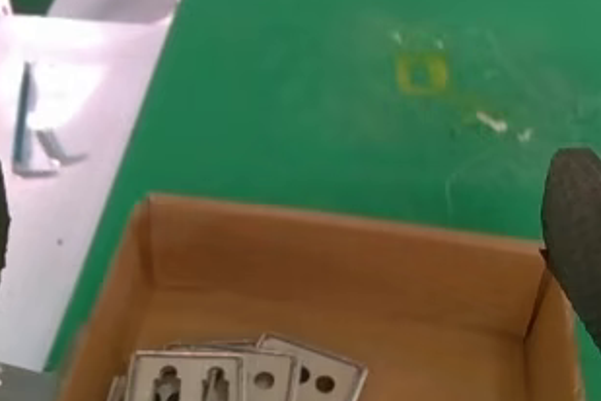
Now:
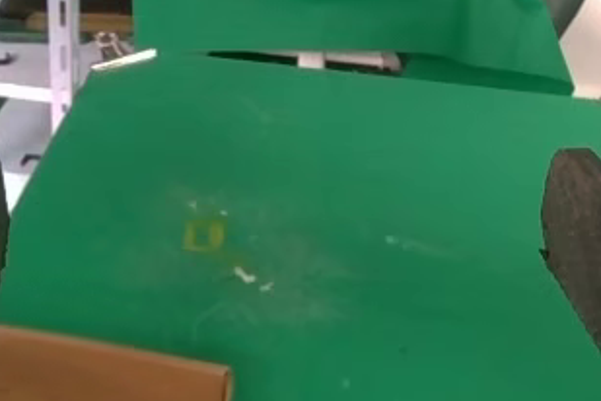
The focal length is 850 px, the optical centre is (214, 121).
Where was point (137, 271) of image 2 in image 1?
[347, 123]
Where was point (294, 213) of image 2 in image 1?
[535, 41]
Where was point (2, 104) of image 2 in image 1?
out of view
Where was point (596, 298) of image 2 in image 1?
on the gripper
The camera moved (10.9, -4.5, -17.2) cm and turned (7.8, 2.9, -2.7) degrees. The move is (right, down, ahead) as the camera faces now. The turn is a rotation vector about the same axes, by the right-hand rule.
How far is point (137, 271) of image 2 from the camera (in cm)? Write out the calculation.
Match in image 1: (347, 123)
Lens distortion: small
With the camera's turn undone = (347, 123) rotated by (-7.8, -2.9, 2.7) degrees = (301, 244)
Parallax in x = 301 - 137 = 164 px
Pixels from centre = 301 - 214 = 87 px
Depth = (focal length * move right - pixels from centre * move ahead) / parallax = (850 * 10.9 - 87 * (-17.2)) / 164 = (9265 - (-1496.4)) / 164 = 10761.4 / 164 = 65.6 cm
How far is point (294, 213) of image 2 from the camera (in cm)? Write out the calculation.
Match in image 1: (535, 41)
Lens distortion: small
With the camera's turn undone = (535, 41) rotated by (-7.8, -2.9, 2.7) degrees = (487, 171)
Parallax in x = 487 - 294 = 193 px
Pixels from centre = 487 - 214 = 273 px
Depth = (focal length * move right - pixels from centre * move ahead) / parallax = (850 * 10.9 - 273 * (-17.2)) / 193 = (9265 - (-4695.6)) / 193 = 13960.6 / 193 = 72.3 cm
